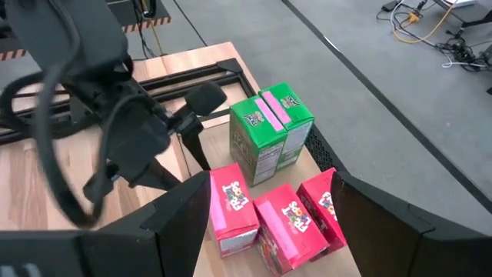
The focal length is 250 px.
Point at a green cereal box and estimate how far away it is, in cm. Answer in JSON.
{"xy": [257, 133], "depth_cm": 29.0}
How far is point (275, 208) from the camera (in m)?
0.241
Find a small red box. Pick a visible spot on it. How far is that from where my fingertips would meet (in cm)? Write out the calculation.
Where the fingertips would meet: at (273, 182), depth ~ 10.9 cm
Small red box: at (315, 188), depth ~ 25.5 cm
Ahead = object depth - fingertip depth = 25.5 - 10.9 = 14.6 cm
Right of the fingertips ~ 5.7 cm
Down from the fingertips ~ 3.1 cm
Straight-line distance = sqrt(ahead**2 + right**2 + down**2) = sqrt(14.6**2 + 5.7**2 + 3.1**2) = 16.0 cm
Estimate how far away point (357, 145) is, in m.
1.590
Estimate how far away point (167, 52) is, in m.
2.031
